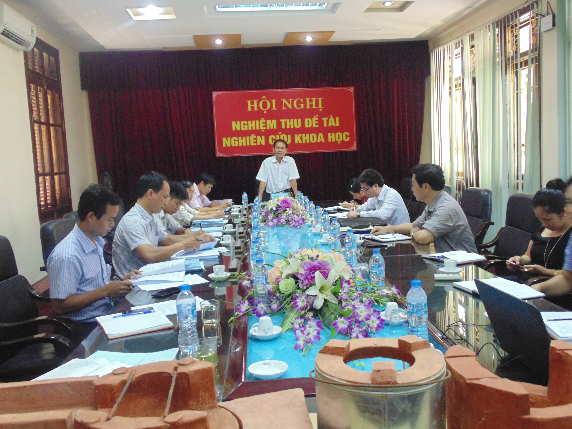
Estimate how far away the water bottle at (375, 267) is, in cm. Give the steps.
Edge pixels: (376, 248), (377, 286)
Actual span ≈ 16.3 cm
Span in the image = sqrt((377 - 376)^2 + (286 - 248)^2) = 38 px
Focal length ≈ 560 px
Depth = focal length * actual span / span in the image = 560 * 16.3 / 38 = 240.2 cm
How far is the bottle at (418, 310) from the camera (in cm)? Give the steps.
Edge pixels: (416, 279), (418, 336)
Actual span ≈ 18.2 cm
Span in the image = sqrt((418 - 416)^2 + (336 - 279)^2) = 57 px
Depth = focal length * actual span / span in the image = 560 * 18.2 / 57 = 178.8 cm
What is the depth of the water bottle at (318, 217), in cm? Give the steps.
Edge pixels: (317, 205), (316, 227)
Actual span ≈ 17.9 cm
Span in the image = sqrt((317 - 316)^2 + (227 - 205)^2) = 22 px
Depth = focal length * actual span / span in the image = 560 * 17.9 / 22 = 455.6 cm
